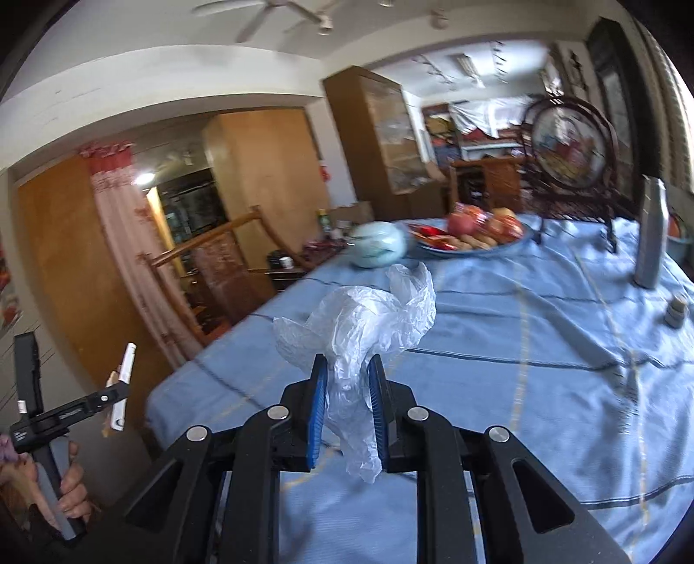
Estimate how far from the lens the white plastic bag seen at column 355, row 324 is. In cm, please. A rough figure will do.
12 cm
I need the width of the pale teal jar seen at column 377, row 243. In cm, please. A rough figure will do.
14 cm
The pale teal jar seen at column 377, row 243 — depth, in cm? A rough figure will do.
56 cm
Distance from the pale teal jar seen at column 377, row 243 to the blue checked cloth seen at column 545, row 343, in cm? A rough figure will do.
39 cm
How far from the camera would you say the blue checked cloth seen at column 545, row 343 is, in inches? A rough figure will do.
10 in
